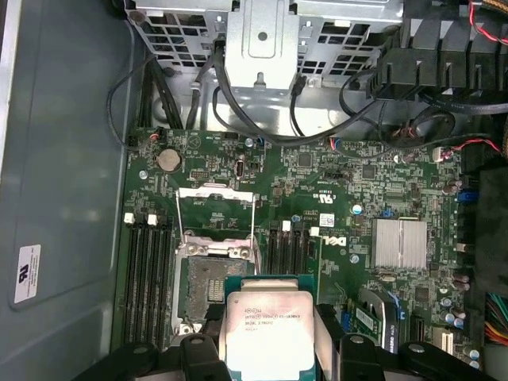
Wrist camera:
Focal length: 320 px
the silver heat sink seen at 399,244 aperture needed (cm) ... 4.6
